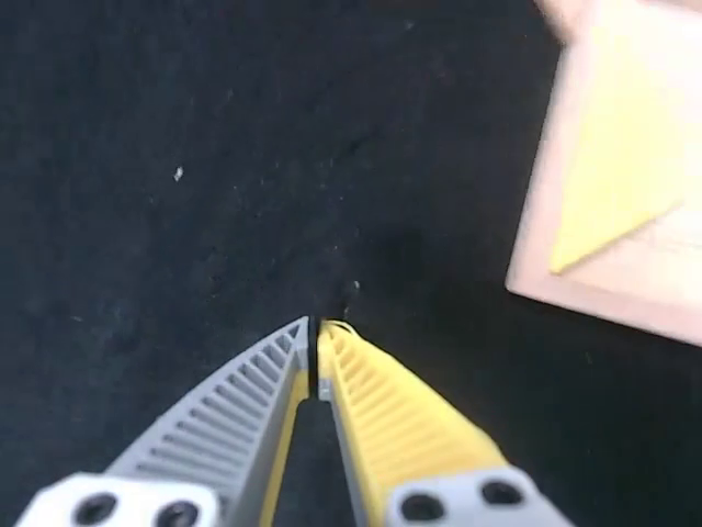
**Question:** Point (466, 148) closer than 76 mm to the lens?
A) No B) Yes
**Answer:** A)

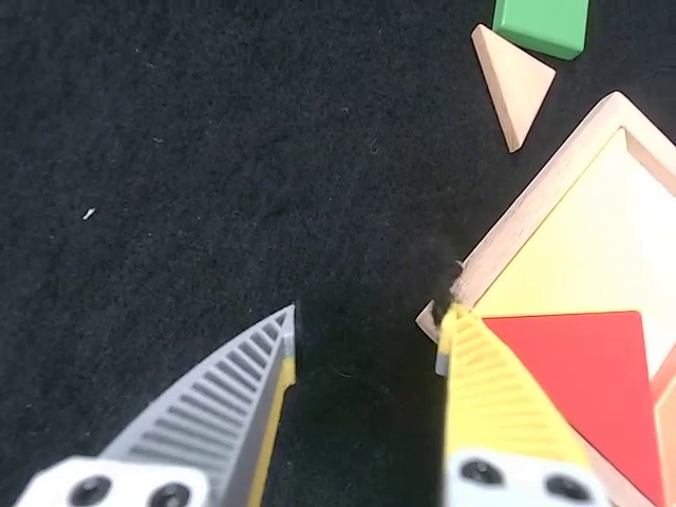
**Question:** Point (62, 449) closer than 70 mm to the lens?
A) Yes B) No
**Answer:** B)

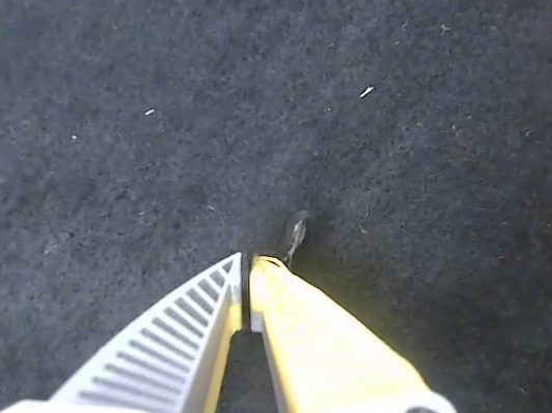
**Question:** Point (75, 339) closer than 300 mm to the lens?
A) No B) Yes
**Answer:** B)

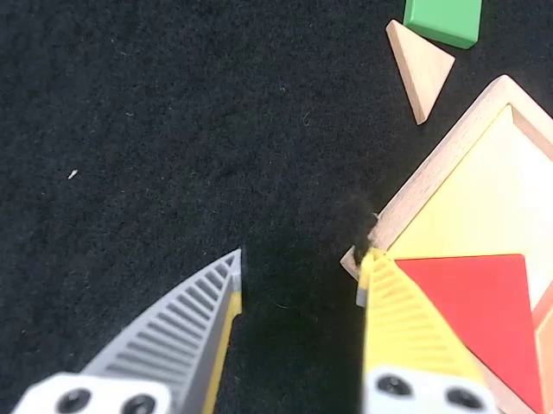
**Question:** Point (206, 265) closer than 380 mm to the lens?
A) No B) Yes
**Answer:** B)

